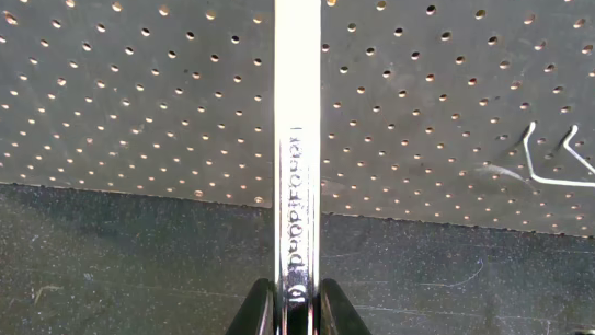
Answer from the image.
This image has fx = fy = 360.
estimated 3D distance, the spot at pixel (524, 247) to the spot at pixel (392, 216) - 117 millimeters.
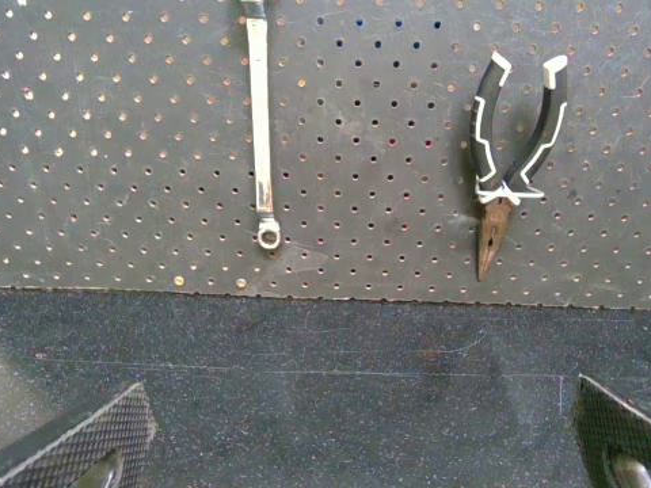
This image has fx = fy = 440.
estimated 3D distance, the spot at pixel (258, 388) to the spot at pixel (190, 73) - 219 millimeters.
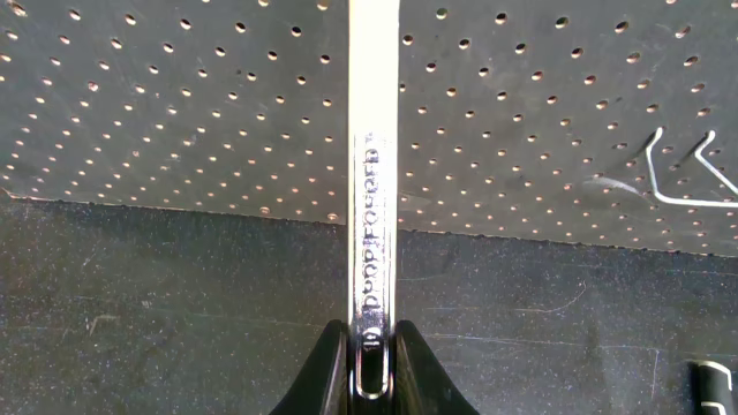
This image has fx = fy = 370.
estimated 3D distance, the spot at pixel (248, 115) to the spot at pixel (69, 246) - 192 millimeters.
